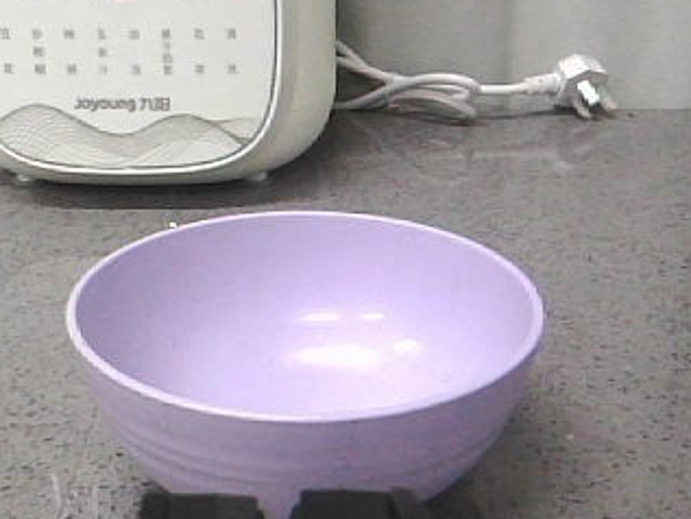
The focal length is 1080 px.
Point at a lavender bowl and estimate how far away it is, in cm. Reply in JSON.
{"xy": [273, 356], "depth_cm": 34.4}
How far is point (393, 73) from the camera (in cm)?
67.2
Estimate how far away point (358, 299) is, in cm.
35.0
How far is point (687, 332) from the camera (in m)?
0.404
